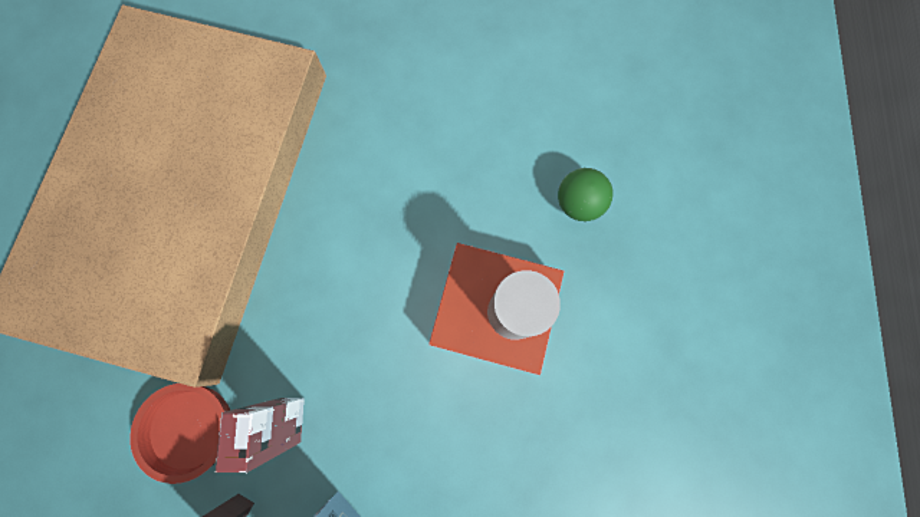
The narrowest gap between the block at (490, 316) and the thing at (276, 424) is 99 mm.
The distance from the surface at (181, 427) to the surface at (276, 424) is 98 mm.
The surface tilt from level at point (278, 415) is 90°.
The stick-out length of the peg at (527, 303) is 63 mm.
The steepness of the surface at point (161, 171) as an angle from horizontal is 0°.
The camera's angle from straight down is 11°.
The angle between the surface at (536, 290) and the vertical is 90°.
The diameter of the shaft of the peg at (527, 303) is 37 mm.
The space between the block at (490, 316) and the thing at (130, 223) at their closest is 142 mm.
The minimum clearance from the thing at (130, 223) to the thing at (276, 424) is 46 mm.
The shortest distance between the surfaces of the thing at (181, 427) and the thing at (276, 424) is 30 mm.
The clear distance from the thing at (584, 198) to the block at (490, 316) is 43 mm.
